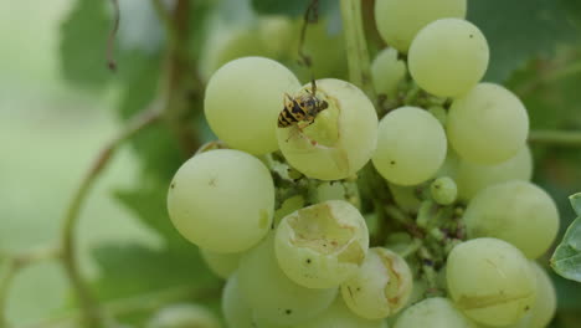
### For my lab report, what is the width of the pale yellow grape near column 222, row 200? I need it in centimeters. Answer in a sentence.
To grasp the pale yellow grape near column 222, row 200, the gripper must open about 1.9cm.

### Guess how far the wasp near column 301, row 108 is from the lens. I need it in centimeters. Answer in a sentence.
The wasp near column 301, row 108 lies at roughly 22.6cm from the camera.

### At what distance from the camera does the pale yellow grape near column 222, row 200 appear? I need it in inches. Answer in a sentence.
From where the picture was taken, the pale yellow grape near column 222, row 200 is about 9.2in away.

